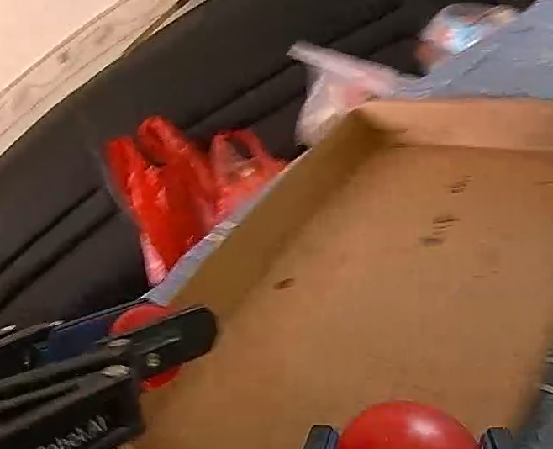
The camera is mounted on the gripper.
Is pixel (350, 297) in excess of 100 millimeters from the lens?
Yes
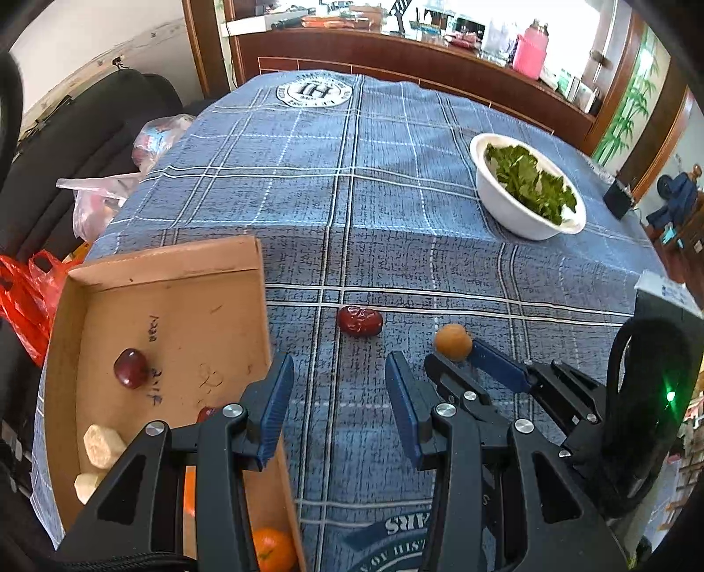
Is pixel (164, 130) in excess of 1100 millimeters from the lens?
No
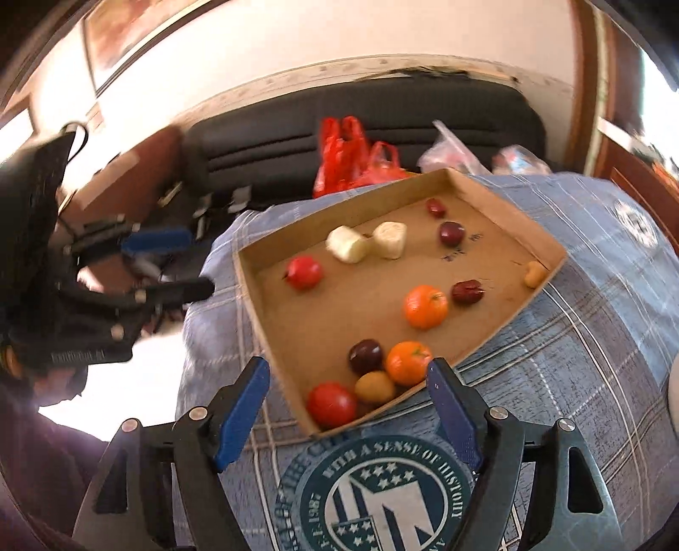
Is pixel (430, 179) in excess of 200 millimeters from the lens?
Yes
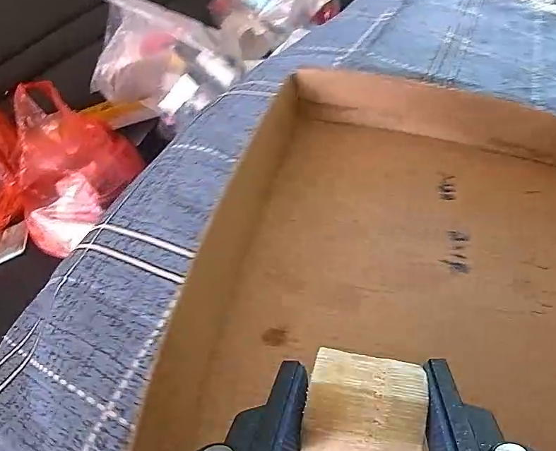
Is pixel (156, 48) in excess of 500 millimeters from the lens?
Yes
